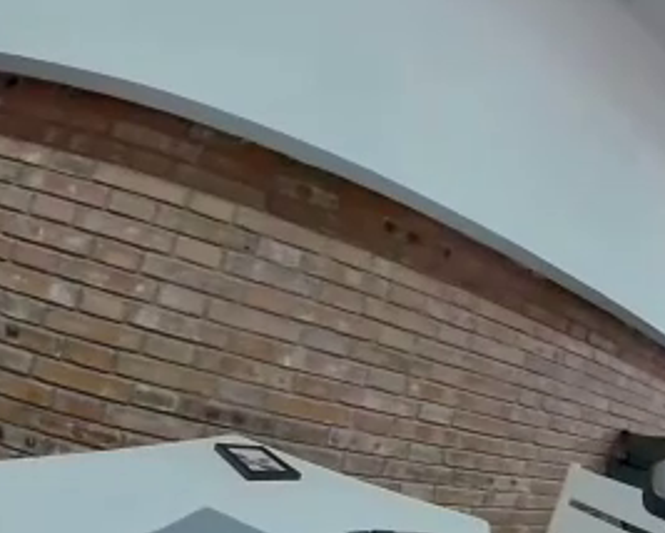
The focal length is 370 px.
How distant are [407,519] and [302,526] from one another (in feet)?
0.675

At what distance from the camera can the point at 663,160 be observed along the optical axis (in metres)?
1.346

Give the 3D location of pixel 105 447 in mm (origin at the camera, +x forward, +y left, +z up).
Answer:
(734, 531, -393)

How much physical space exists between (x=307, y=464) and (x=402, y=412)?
13.50 inches

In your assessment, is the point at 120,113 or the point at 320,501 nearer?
the point at 320,501

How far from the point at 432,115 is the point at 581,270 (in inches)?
26.66

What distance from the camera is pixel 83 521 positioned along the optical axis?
30.3 centimetres

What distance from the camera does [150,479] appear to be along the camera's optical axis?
1.491 ft

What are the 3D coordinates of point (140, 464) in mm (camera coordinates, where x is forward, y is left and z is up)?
(496, 303, -293)

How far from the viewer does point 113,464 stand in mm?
466

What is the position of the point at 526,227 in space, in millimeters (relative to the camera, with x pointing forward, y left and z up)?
(1016, -557, 126)

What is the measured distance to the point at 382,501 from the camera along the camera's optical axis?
590 mm

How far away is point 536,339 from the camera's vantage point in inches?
44.63

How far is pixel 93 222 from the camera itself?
820 mm

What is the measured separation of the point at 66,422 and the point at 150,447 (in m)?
0.326

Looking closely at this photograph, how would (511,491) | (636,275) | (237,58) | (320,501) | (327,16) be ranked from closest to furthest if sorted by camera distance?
(320,501)
(237,58)
(327,16)
(511,491)
(636,275)

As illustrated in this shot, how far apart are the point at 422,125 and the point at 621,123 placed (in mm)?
990

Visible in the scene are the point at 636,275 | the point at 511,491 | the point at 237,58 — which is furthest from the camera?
the point at 636,275

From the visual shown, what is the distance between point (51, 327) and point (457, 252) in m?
1.078

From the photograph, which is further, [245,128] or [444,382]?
[444,382]

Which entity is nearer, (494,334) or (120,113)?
(120,113)

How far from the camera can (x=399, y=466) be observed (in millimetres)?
924

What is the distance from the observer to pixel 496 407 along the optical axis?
1.047 m
